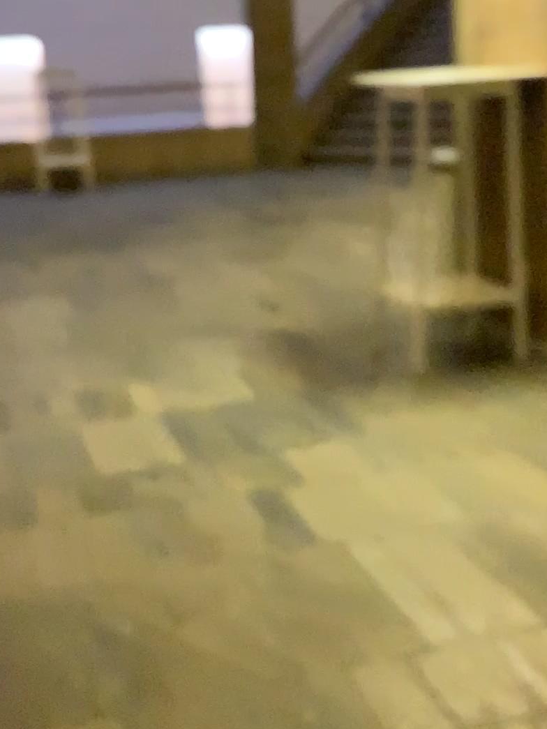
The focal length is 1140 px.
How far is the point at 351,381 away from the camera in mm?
4582

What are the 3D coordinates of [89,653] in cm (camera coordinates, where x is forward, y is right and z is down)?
(263, -42, 66)

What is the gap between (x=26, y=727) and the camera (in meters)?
2.36

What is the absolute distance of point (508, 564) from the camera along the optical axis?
297 cm

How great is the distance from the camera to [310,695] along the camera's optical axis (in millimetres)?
2431

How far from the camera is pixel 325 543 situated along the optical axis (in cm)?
315

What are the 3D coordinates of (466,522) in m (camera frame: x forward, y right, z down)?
(3.23, 0.55, 0.45)

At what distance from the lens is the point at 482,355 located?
188 inches

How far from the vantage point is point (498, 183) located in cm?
471

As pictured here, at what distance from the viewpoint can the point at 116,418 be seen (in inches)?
169

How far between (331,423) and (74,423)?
3.15 ft

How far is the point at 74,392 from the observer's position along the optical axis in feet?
15.1

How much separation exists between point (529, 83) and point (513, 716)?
291 cm

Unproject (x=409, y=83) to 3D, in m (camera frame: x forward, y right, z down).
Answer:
(4.43, 0.53, -1.10)
